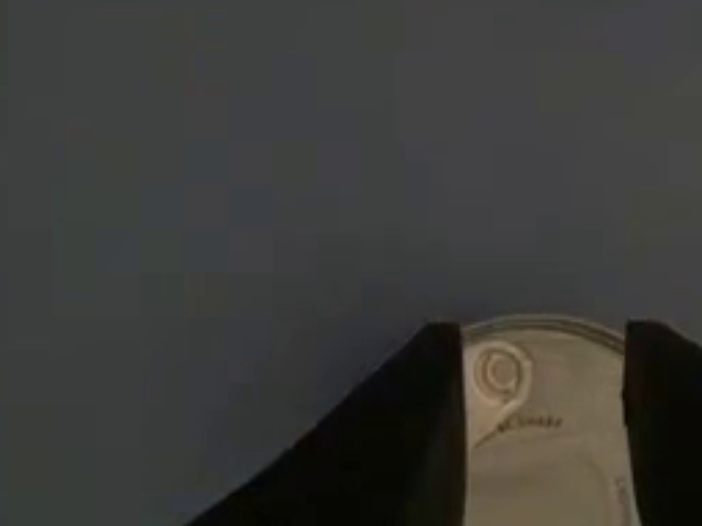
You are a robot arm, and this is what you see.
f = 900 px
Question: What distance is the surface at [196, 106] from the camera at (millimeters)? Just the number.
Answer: 212

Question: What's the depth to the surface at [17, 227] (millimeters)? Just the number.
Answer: 208

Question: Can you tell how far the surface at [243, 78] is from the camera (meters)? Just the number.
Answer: 0.213

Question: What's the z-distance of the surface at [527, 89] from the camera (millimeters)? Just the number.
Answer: 219

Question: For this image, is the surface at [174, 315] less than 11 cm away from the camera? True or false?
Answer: false

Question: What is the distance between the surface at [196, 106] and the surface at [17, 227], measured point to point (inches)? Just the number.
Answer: 1.9

